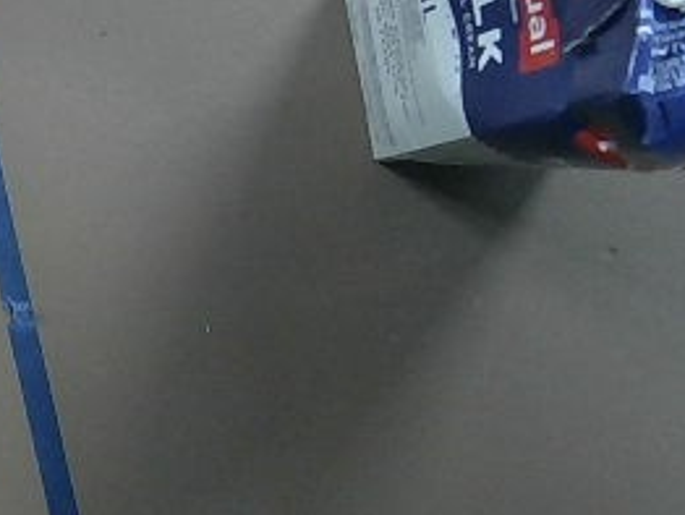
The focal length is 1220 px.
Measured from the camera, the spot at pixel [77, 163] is 16.0 in away.
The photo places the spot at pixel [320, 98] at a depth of 16.5 in.
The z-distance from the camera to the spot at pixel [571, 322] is 17.3 in.
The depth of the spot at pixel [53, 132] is 15.9 in.
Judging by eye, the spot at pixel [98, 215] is 16.0 in from the camera.
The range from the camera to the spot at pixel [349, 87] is 16.6 in.
